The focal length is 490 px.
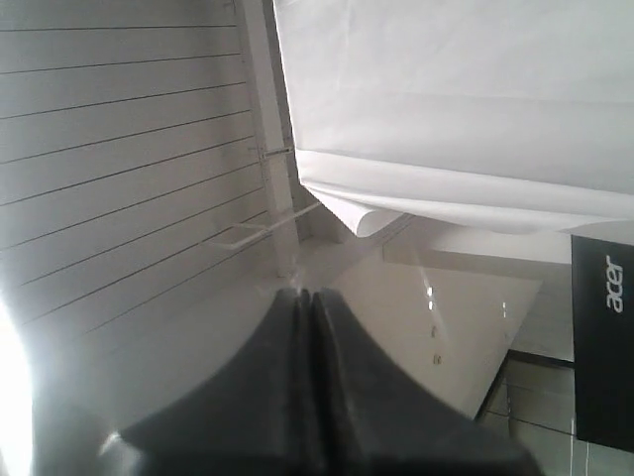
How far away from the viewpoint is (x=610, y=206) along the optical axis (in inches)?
22.52

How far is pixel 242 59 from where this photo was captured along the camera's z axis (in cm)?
329.1

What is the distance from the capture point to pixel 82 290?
2646 mm

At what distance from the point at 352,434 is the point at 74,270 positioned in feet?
9.355

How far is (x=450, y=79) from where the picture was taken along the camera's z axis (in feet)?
2.320

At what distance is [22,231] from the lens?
2382 mm

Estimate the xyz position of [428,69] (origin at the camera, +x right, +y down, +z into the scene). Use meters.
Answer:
(0.168, -0.216, 0.728)

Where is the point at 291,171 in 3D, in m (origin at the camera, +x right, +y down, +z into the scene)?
(-0.177, -0.337, 3.677)

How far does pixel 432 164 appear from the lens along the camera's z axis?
0.733 metres

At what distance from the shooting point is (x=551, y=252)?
3.344 m

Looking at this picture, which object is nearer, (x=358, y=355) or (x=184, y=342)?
(x=358, y=355)

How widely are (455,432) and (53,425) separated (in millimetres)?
3072

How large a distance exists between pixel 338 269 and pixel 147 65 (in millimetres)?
1981

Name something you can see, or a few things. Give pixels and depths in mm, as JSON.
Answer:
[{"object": "black sign", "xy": [603, 338], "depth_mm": 837}]

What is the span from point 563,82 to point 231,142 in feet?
9.342

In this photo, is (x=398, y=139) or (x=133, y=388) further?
(x=133, y=388)

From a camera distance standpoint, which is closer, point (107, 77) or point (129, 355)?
point (107, 77)

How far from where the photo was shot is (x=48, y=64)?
7.788ft
